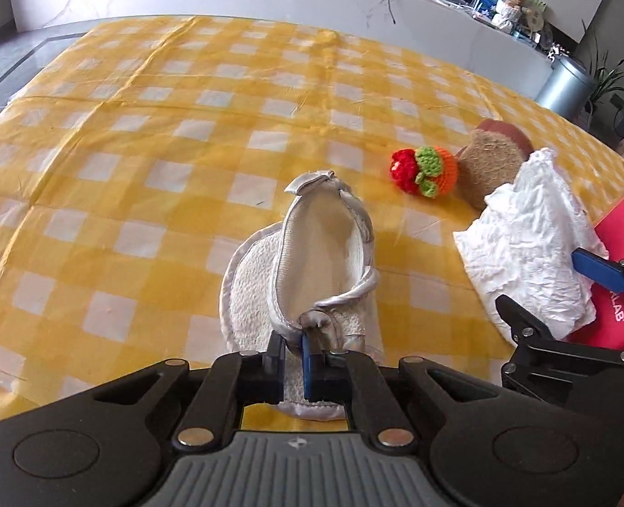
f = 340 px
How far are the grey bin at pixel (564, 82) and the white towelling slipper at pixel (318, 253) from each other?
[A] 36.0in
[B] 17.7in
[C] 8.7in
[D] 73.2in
D
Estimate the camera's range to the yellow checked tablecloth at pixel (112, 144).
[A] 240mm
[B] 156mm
A
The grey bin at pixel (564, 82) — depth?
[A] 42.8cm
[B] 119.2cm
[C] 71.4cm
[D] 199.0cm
B
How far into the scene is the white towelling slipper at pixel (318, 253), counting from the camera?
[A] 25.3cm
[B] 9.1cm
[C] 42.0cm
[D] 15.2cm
D
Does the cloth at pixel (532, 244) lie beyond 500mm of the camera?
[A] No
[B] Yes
A
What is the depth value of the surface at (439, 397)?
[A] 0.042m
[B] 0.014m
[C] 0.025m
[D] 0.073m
D
